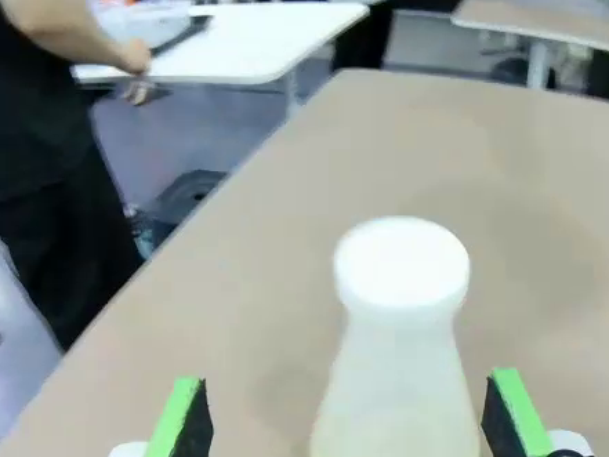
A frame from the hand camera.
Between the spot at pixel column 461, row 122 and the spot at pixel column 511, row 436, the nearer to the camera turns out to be the spot at pixel column 511, row 436.
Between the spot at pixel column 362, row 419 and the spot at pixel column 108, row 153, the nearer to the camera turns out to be the spot at pixel column 362, row 419.
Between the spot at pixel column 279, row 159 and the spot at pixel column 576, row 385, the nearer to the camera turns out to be the spot at pixel column 576, row 385.
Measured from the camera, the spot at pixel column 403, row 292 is 17.2 cm away.
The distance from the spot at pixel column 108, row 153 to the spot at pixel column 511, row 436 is 298.3 cm.
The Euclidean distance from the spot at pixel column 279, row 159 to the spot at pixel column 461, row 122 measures 25.1 cm.
